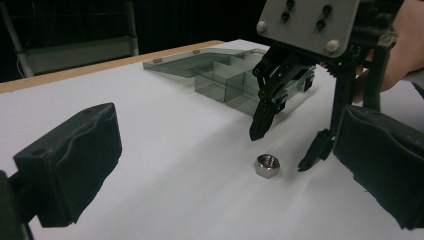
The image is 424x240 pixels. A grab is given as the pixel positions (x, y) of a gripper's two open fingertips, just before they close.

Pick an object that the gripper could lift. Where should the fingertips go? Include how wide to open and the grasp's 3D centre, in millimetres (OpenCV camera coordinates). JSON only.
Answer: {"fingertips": [[238, 176], [290, 160]], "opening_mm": 61, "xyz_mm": [53, 47, 210]}

